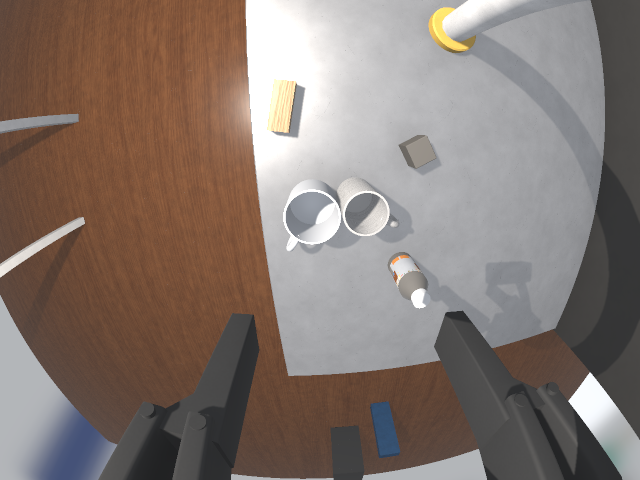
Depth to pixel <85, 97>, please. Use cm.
107.6cm.
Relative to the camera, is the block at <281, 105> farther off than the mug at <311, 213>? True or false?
False.
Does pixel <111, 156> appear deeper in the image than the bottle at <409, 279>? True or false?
True.
